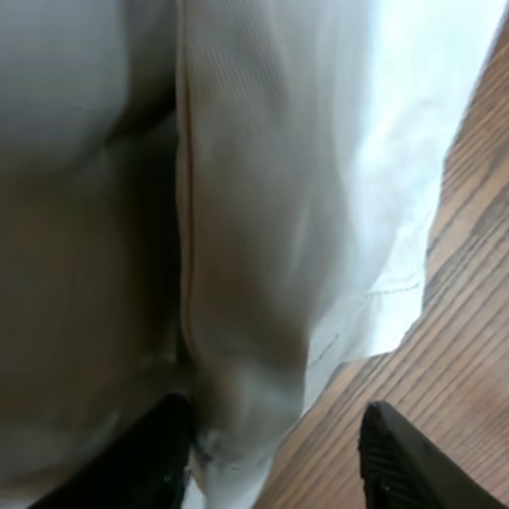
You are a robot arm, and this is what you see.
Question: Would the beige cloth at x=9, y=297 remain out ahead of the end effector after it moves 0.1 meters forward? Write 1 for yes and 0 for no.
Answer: 0

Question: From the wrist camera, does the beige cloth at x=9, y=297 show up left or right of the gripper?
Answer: left

